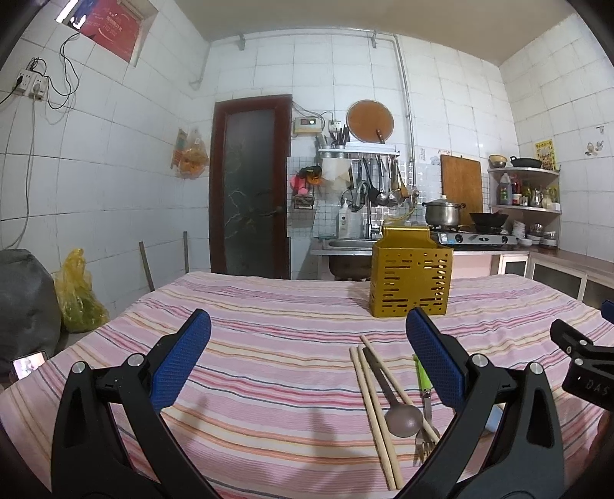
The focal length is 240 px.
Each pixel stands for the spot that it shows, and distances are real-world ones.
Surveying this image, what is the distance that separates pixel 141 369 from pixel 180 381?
19 millimetres

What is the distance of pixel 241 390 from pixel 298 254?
5.134 feet

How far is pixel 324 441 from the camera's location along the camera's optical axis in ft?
0.494

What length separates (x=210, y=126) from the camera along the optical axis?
5.543 feet

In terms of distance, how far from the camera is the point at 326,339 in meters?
0.339

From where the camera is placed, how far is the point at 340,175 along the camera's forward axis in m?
1.547

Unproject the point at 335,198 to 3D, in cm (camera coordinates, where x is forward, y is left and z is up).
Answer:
(169.7, -20.7, 33.4)

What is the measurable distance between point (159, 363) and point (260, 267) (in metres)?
1.805

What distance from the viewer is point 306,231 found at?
1.750m

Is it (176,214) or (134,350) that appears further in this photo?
(176,214)

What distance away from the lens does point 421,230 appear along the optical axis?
0.461 meters

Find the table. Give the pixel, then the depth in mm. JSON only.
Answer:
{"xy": [268, 346], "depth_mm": 311}

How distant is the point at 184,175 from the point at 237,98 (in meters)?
0.785

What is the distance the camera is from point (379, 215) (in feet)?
5.429

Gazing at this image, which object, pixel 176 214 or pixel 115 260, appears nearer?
pixel 115 260

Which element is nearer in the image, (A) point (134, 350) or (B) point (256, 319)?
(A) point (134, 350)

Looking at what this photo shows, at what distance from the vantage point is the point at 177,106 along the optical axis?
1.465m

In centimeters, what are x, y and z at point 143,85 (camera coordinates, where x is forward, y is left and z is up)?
(100.4, 107.0, 104.5)
